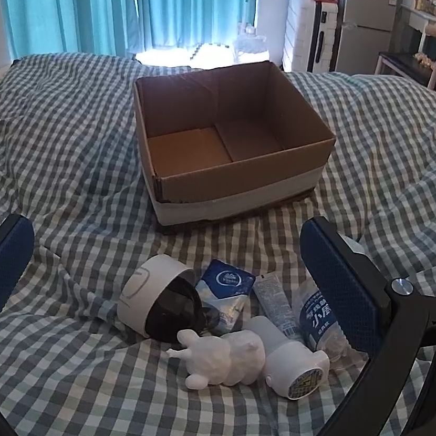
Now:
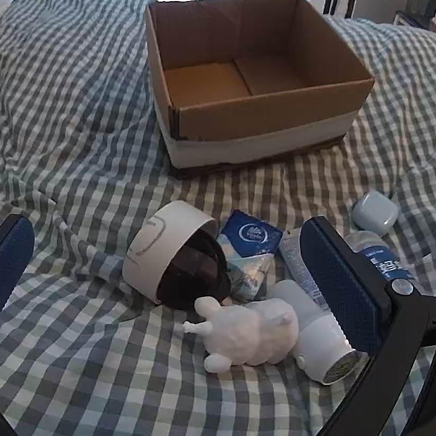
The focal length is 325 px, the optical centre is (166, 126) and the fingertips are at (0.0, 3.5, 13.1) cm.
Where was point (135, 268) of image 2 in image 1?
[126, 309]
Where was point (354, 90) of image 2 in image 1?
[318, 149]
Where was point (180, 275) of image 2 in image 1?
[165, 314]
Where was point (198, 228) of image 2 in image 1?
[176, 276]
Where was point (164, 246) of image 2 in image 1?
[149, 291]
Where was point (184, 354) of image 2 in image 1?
[169, 375]
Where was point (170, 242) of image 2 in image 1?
[154, 288]
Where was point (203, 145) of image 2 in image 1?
[184, 206]
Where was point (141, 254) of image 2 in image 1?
[130, 298]
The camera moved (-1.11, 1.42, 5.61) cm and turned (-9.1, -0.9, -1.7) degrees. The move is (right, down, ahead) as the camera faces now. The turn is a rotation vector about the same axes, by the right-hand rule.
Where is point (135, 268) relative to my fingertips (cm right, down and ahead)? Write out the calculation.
Match in image 1: (126, 309)
Lens distortion: too large to triangulate
Depth ≈ 20.1 cm
Right of the camera ≈ -2.0 cm
Down from the camera ≈ 9.5 cm
Offset = (right, down, depth) - fingertips = (-2.0, 9.5, 20.1) - (0.0, 3.5, 13.1) = (-2.0, 6.0, 7.0) cm
Between the fingers? no
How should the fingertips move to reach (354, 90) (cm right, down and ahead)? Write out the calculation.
Match in image 1: (318, 149)
Lens distortion: too large to triangulate
Depth ≈ 28.3 cm
Right of the camera ≈ 18.8 cm
Down from the camera ≈ -3.6 cm
Offset = (right, down, depth) - fingertips = (18.8, -3.6, 28.3) - (0.0, 3.5, 13.1) = (18.8, -7.1, 15.2) cm
Between the fingers? no
